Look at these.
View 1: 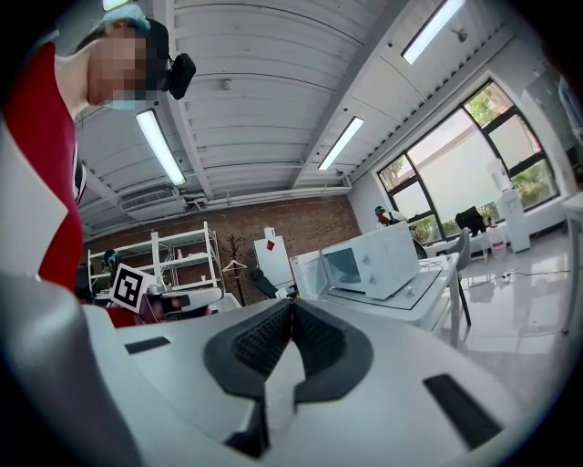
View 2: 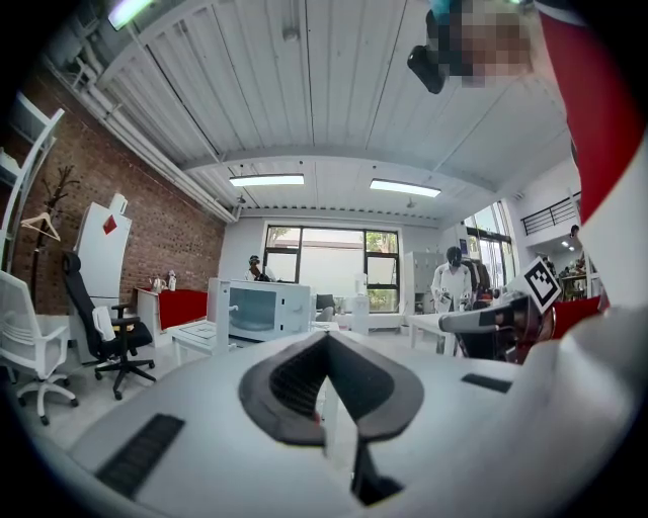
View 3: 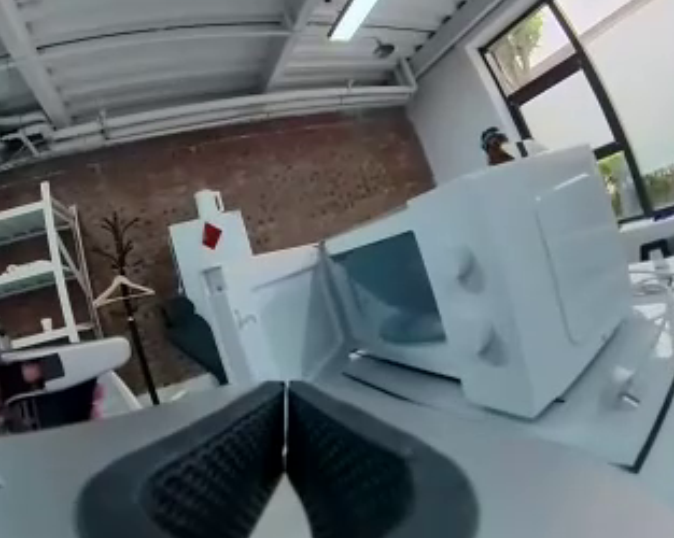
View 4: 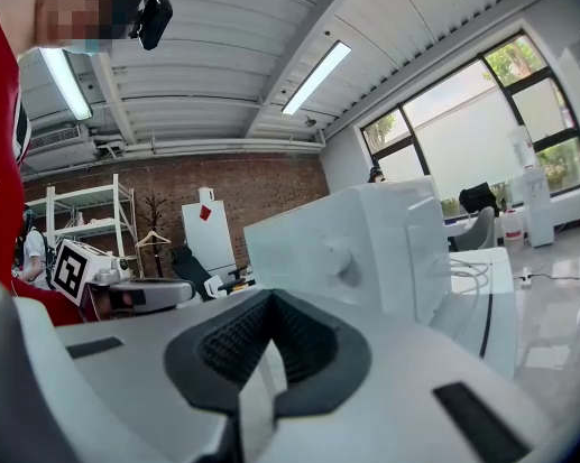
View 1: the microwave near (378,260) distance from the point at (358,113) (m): 2.55
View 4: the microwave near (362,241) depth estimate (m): 0.16
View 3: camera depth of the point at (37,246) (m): 2.00
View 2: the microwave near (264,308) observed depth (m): 0.58
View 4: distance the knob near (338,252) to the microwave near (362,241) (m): 0.03
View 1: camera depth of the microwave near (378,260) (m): 0.43
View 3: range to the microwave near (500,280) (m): 0.28
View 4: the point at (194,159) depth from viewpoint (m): 2.40
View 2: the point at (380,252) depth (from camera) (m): 3.90
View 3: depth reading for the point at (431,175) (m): 3.82
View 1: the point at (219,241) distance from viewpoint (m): 2.75
